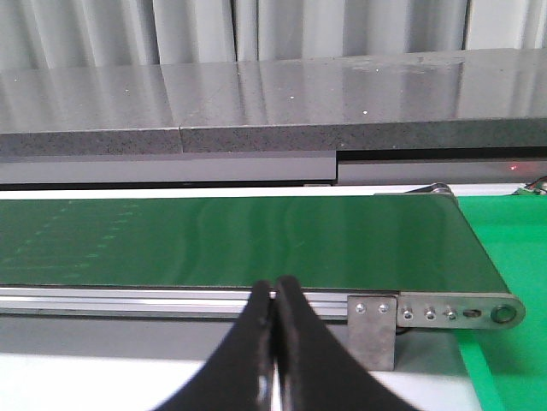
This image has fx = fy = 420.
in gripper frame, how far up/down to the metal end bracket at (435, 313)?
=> down by 10.6 centimeters
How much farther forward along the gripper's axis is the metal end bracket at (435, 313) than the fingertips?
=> roughly 14.3 centimeters
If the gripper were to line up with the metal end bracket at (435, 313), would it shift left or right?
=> right
